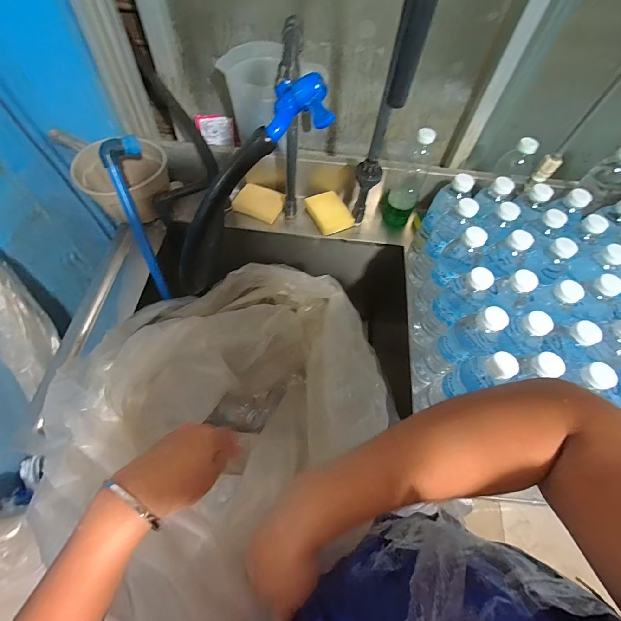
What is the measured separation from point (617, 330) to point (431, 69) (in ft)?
1.891

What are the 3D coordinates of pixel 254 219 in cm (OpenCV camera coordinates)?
(-12.5, -20.4, 74.2)

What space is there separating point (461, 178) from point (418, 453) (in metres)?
0.466

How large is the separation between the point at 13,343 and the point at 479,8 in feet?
3.327

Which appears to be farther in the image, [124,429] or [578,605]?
[124,429]

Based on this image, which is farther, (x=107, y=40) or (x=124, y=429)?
(x=107, y=40)

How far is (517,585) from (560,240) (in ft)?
1.496

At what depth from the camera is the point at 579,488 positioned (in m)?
0.212

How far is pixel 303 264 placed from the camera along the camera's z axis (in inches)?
31.84

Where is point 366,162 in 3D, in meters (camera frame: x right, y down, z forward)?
(0.104, -0.273, 0.611)

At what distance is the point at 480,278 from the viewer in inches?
17.54

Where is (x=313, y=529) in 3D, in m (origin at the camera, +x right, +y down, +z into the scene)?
(0.002, 0.159, 0.240)

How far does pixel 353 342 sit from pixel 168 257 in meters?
0.457

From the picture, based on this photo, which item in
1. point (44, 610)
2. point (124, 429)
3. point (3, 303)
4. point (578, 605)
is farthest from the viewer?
point (3, 303)

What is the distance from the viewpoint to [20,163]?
2.125 feet

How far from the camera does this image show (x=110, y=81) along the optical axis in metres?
0.659

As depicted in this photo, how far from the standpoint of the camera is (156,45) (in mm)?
668

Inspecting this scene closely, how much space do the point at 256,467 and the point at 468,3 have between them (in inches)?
32.28

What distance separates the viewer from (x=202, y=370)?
44.2 centimetres

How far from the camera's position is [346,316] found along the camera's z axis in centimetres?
56.8

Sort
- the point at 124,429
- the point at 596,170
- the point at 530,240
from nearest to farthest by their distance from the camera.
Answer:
1. the point at 124,429
2. the point at 530,240
3. the point at 596,170

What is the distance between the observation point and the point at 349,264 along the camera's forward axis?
775mm

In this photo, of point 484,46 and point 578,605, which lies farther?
point 484,46
